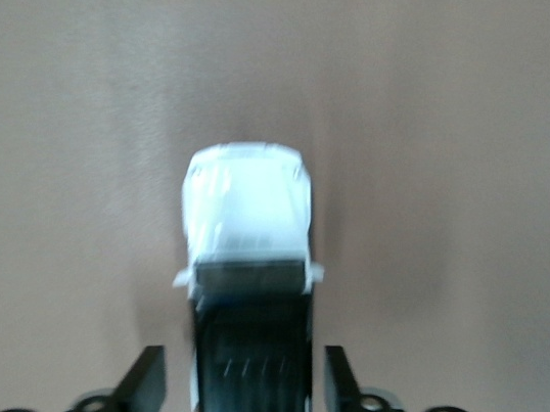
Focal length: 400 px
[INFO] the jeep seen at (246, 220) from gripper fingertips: 60 millimeters.
